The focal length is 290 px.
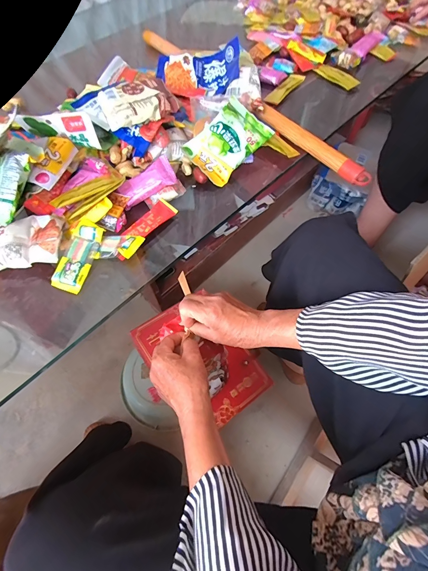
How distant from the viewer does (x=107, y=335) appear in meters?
0.83

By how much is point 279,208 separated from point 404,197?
387 mm

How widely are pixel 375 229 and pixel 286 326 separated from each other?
0.64 m

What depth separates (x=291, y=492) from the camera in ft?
2.00

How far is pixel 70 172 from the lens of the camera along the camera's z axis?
0.45m

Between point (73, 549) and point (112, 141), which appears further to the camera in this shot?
point (112, 141)

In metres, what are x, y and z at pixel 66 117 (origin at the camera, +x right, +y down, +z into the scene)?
(-0.203, -0.232, 0.394)

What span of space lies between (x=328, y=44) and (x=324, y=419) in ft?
2.45

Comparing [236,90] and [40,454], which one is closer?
[236,90]

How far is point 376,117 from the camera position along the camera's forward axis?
4.040 ft

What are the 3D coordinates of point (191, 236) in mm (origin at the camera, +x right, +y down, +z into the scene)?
(-145, -314, 1815)

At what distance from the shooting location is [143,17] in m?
0.89

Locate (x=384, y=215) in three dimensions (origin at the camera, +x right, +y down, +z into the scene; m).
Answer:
(0.472, -0.194, 0.789)

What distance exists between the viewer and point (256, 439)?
27.83 inches

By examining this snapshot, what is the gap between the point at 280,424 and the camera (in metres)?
0.73

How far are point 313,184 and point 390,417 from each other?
853 mm

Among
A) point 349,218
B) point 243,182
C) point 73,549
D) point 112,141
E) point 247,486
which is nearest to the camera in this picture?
point 73,549

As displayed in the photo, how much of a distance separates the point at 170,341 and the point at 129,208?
0.671ft

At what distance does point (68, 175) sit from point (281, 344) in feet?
1.33

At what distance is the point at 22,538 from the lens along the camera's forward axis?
24.2cm

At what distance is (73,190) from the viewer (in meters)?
0.40

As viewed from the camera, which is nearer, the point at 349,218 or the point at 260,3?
the point at 349,218

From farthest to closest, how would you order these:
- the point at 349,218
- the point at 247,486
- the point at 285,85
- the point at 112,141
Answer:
the point at 247,486, the point at 285,85, the point at 112,141, the point at 349,218
